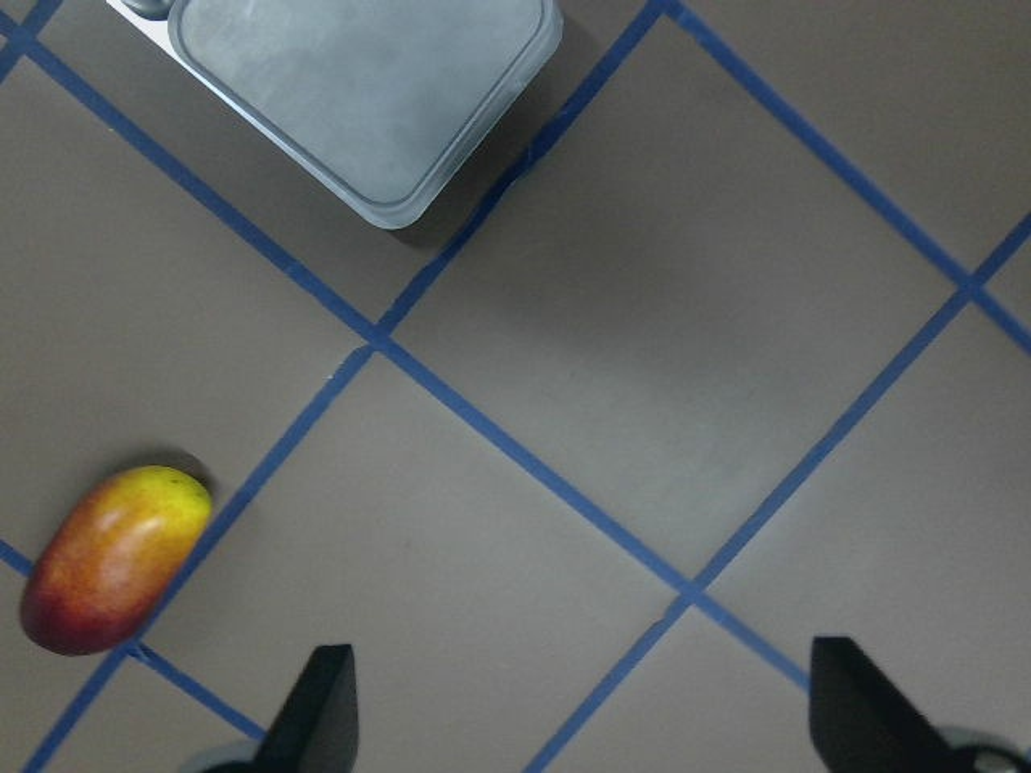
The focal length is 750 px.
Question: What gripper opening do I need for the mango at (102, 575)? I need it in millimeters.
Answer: 61 mm

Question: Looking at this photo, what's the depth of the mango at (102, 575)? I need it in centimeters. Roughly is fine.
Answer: 38 cm

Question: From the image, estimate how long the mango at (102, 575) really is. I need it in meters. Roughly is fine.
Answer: 0.11 m

